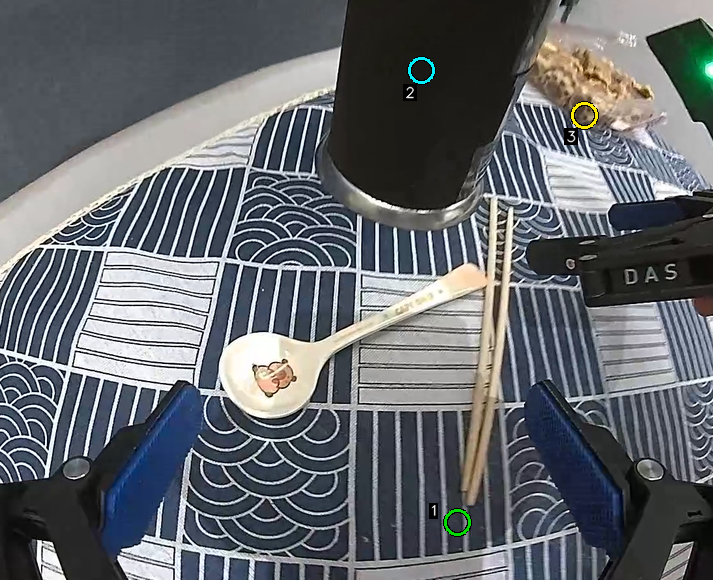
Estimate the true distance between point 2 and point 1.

It comes to 20.4 cm.

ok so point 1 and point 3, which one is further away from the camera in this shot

Point 3.

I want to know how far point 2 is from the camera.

15.7 cm, roughly.

